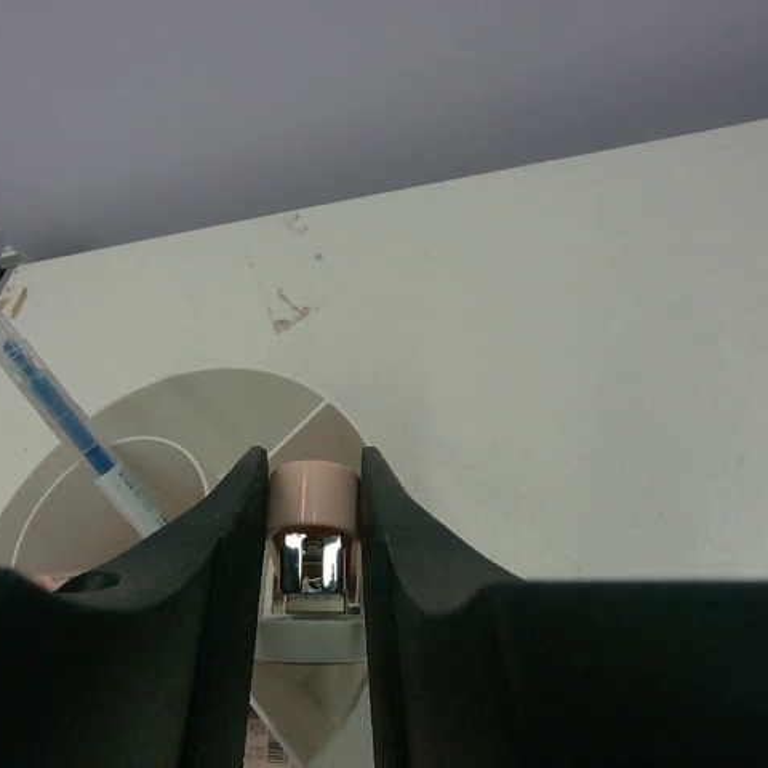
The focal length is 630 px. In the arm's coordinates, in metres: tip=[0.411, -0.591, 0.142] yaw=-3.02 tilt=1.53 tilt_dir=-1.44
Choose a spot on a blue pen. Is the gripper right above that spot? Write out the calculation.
Blue pen: at (40, 388)
Spot straight below the gripper: (309, 491)
Offset right in the image ≈ -0.070 m
Offset up in the image ≈ 0.034 m
Image right, in the arm's axes = (cos(yaw), sin(yaw)) = (cos(-3.02), sin(-3.02)) = (-0.993, -0.121)
Image up, in the arm's axes = (-sin(yaw), cos(yaw)) = (0.121, -0.993)
Move = offset right · image right + offset up · image up = -0.070 · (-0.993, -0.121) + 0.034 · (0.121, -0.993) = (0.074, -0.025) m
Goal = tip + move = (0.411, -0.591) + (0.074, -0.025) = (0.485, -0.616) m
Distance to move = √(0.074² + (-0.025)²) = 0.078 m
Lined up (within 0.02 m)? 0.078 ≥ 0.02, so no
